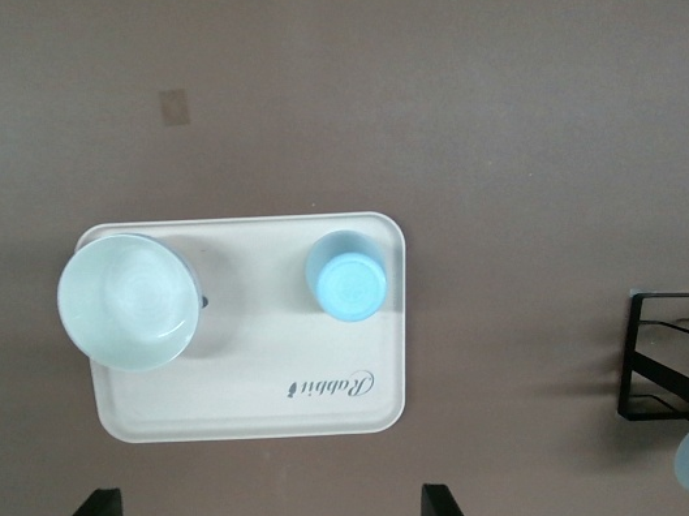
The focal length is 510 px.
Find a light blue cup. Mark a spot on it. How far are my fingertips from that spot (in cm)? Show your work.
Where the fingertips would meet: at (274, 494), depth ≈ 16.4 cm
Light blue cup: at (129, 299), depth ≈ 46.9 cm
Forward = object depth - fingertip depth = 46.9 - 16.4 = 30.5 cm
Right of the fingertips ≈ -15.4 cm
Down from the fingertips ≈ -6.7 cm
Total distance = √(forward² + right² + down²) = √(30.5² + (-15.4)² + (-6.7)²) = 34.8 cm
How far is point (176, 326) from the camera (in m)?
0.472
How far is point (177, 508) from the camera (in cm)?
54.0
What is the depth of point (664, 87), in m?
0.442
